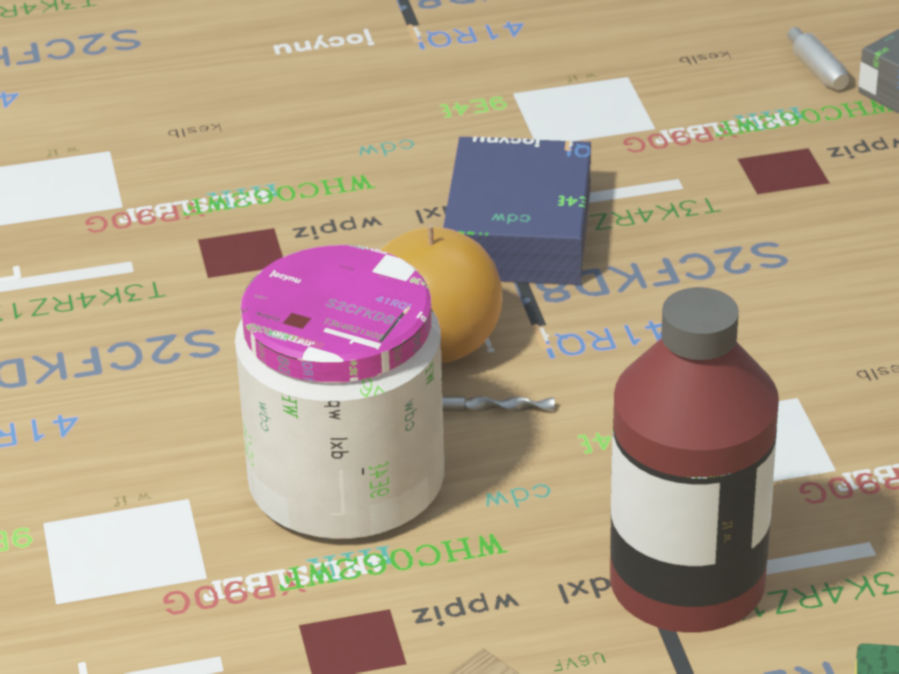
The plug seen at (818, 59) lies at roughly 1409 millimetres from the camera.
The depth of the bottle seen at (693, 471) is 1031 millimetres.
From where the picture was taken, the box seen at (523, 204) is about 1280 millimetres away.
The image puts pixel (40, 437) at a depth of 1194 millimetres.
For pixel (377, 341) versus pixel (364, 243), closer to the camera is pixel (377, 341).
